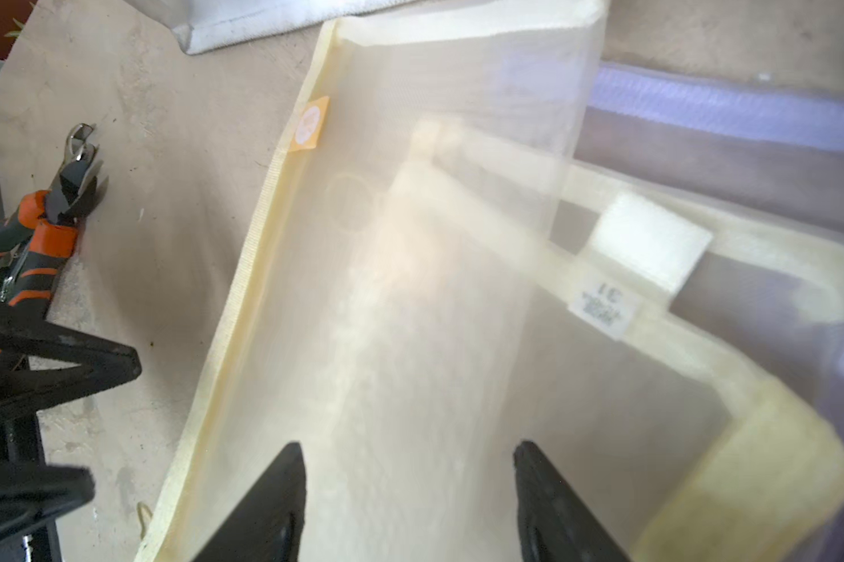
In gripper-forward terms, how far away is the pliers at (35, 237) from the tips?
Along the tool axis, the pliers at (35, 237) sits beyond the tool tip by 15.4 centimetres.
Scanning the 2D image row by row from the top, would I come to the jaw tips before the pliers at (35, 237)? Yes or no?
No.
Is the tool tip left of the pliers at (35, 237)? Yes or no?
No
